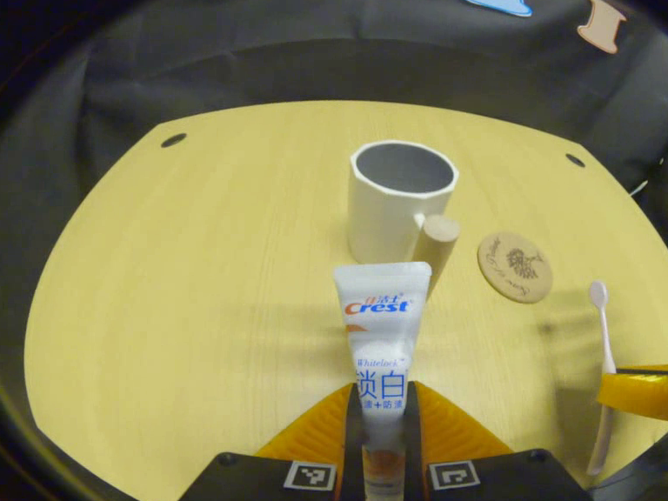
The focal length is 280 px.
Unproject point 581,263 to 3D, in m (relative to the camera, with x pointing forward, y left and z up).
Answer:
(0.269, -0.333, -0.010)

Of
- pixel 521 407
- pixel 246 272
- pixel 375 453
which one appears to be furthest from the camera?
pixel 246 272

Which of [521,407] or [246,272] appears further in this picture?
[246,272]

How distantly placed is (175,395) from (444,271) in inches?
11.51

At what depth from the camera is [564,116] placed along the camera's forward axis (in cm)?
46.1

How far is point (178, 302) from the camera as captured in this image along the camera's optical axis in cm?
24.6

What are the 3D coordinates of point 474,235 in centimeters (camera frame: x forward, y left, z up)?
(29.7, -16.3, 2.4)

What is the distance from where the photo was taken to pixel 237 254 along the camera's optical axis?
0.28m

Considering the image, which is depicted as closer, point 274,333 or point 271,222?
point 274,333

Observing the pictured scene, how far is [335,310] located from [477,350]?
13.5cm

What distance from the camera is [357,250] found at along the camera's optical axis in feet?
0.86

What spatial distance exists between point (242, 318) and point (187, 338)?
60 mm

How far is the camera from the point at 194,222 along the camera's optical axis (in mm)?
318

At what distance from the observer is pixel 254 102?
1.944ft

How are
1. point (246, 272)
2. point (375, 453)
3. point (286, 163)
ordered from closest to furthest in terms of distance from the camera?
point (375, 453) < point (246, 272) < point (286, 163)

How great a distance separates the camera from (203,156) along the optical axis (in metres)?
0.42

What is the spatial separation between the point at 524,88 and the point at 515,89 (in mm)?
25

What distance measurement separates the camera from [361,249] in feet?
0.83

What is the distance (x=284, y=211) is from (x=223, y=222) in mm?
76

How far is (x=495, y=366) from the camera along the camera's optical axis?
0.638 ft

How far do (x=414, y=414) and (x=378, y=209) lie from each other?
15.7cm

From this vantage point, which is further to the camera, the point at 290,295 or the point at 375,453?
the point at 290,295

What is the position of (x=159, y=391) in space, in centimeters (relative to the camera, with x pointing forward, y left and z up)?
(18.5, 16.7, -13.4)
